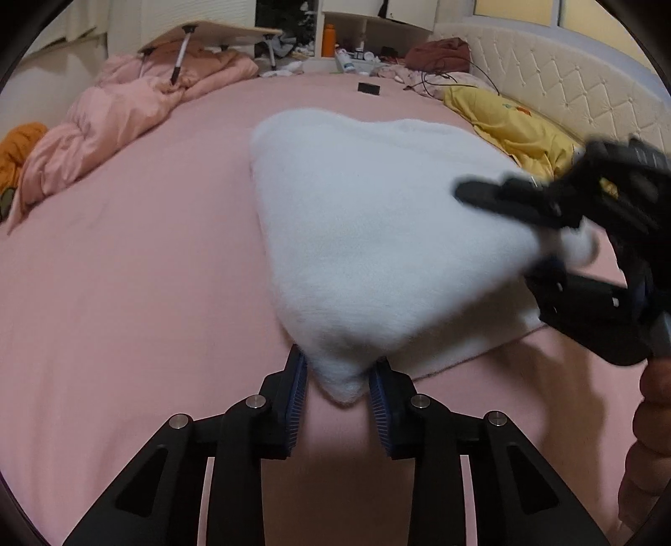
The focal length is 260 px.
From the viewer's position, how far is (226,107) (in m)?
0.476

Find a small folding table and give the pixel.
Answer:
(209,38)

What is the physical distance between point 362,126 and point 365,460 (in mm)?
265

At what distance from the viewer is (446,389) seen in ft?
0.424

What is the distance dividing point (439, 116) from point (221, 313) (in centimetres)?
68.9

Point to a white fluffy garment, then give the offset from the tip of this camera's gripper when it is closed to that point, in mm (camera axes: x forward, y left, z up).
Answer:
(369, 234), offset (-26, -15, 56)

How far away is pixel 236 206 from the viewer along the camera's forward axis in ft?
0.716

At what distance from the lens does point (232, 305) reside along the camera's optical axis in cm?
15.5

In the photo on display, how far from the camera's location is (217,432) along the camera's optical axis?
6.6 cm

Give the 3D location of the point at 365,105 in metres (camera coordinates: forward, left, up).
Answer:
(0.502, -0.071, 0.426)

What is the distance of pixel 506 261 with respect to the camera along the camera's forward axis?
9.3 cm

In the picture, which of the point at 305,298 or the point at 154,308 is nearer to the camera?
the point at 305,298

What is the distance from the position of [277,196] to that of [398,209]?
0.070m

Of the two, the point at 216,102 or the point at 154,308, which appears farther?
the point at 216,102

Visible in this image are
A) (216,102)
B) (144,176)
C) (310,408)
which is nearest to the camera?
(310,408)

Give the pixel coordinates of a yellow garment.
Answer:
(516, 125)

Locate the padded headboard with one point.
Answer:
(565, 84)

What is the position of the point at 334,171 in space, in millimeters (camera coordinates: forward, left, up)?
(129, 0, 61)

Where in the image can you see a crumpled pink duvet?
(125, 109)

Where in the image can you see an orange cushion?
(16, 155)

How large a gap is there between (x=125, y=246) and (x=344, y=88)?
0.791 m

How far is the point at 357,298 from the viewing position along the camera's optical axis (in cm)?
9.5

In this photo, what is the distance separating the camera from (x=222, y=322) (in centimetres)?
14.7
